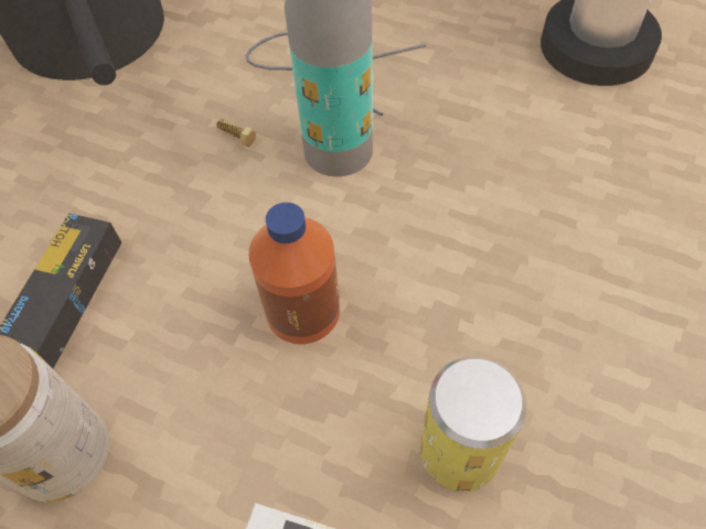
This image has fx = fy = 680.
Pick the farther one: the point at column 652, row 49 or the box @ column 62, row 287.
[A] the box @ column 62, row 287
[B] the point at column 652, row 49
B
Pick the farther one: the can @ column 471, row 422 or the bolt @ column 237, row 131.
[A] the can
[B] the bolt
B
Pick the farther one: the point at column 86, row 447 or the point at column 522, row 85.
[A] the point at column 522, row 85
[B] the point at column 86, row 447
A
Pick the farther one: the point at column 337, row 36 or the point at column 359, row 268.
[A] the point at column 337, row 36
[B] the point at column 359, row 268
B
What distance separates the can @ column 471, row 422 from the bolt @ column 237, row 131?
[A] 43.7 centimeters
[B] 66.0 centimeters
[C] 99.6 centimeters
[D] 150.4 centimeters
A
